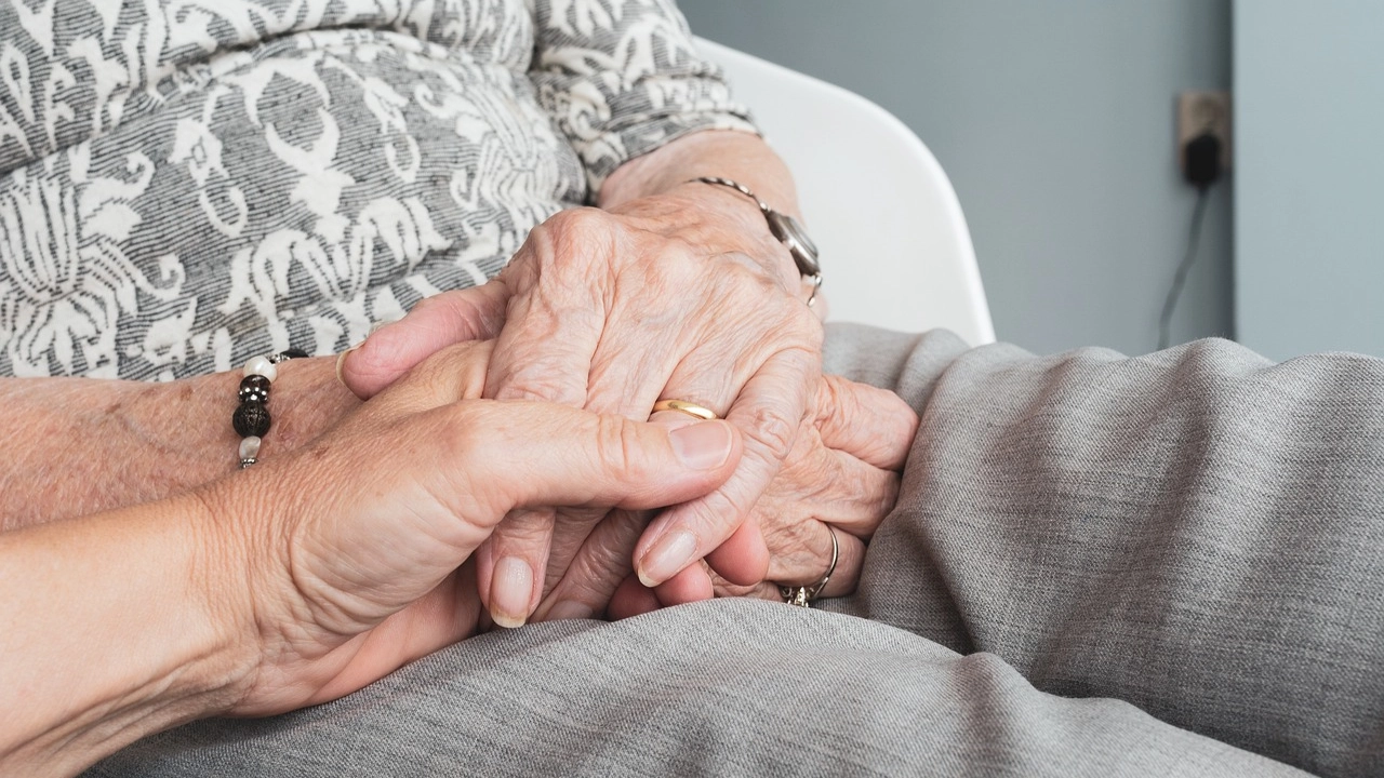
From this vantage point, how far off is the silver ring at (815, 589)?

0.453 m

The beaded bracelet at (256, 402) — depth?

0.424 m

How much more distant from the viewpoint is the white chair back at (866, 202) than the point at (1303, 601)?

0.274 m

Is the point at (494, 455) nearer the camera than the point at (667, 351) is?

yes

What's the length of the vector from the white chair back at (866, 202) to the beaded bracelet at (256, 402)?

0.291 m

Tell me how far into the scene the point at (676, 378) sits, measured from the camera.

0.428 m

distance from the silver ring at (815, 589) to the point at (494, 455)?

0.132 m

